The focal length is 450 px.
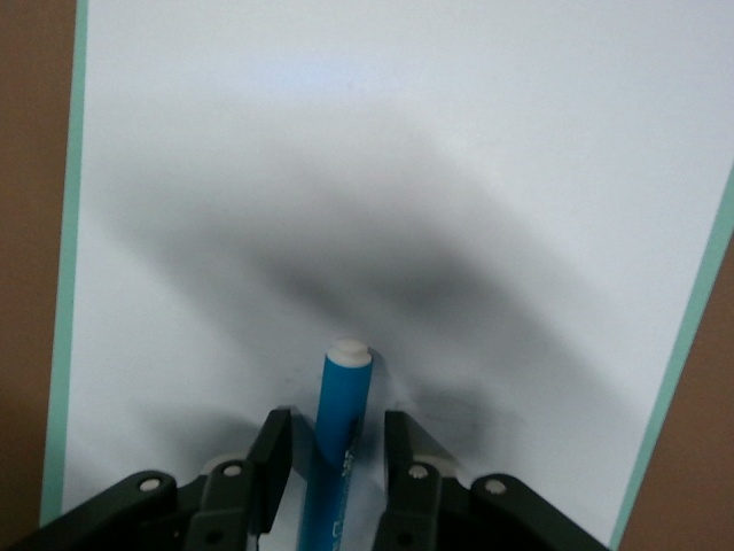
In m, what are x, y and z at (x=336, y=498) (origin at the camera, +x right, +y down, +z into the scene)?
(-0.011, 0.076, 0.151)

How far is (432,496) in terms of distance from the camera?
0.107 metres

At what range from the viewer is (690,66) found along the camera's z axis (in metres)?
0.134

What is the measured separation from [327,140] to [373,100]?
19 millimetres

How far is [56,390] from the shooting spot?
165mm

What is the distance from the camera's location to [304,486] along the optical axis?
0.539 ft

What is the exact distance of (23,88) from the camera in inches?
5.79

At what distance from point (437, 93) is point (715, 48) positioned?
84 millimetres

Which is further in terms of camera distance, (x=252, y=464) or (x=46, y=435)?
(x=46, y=435)

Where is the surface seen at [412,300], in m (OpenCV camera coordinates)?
(0.014, 0.008, 0.151)

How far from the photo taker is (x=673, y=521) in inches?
6.40

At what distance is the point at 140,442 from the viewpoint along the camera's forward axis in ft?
0.544

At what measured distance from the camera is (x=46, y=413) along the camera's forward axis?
167mm

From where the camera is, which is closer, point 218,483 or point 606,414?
point 218,483

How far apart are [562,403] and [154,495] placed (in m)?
0.129

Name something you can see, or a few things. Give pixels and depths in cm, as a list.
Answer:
- blue marker [340, 443]: 14.7 cm

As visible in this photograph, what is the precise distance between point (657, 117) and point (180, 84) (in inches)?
5.98

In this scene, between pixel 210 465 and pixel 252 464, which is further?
pixel 210 465
